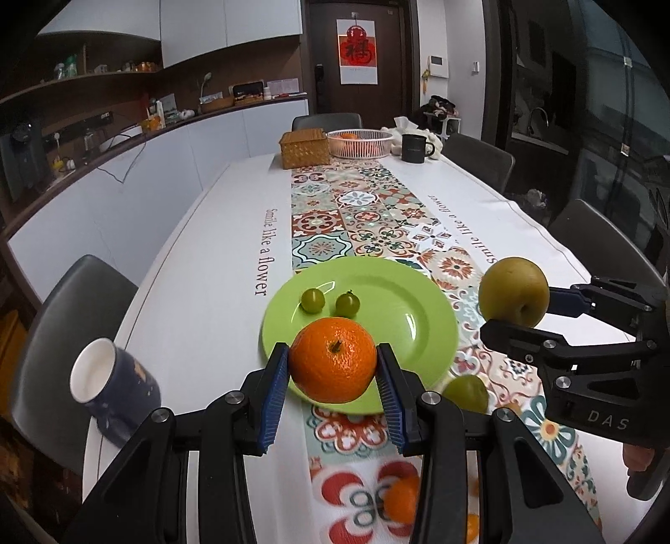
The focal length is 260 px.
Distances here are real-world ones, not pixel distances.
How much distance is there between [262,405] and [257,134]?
1908 millimetres

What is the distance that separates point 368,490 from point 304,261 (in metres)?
0.320

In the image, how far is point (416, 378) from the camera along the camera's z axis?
0.092 meters

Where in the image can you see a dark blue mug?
[111, 387]

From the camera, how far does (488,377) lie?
8.99 inches

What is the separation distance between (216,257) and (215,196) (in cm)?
34.4

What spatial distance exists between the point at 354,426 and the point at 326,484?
6.1cm

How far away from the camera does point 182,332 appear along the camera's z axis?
301 millimetres

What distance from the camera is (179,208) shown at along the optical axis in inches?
52.15

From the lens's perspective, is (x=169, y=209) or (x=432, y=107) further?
(x=432, y=107)

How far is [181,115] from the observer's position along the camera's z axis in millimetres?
1342

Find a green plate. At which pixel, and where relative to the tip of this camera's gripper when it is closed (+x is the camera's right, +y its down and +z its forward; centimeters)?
(419,322), offset (10.2, 1.0, 15.5)

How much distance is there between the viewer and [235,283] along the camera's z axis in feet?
1.206

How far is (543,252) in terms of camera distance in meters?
0.389

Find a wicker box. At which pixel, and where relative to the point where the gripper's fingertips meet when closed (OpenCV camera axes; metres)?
(305,149), offset (-0.085, -0.463, 0.602)

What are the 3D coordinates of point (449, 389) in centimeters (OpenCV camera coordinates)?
(9.9, 8.9, 18.9)

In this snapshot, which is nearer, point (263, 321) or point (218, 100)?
point (263, 321)

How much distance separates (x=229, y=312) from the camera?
12.78 inches

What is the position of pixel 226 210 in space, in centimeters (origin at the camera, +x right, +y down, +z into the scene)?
(-25.4, -17.8, 56.7)

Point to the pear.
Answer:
[514, 291]

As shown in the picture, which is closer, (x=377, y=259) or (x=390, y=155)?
(x=377, y=259)
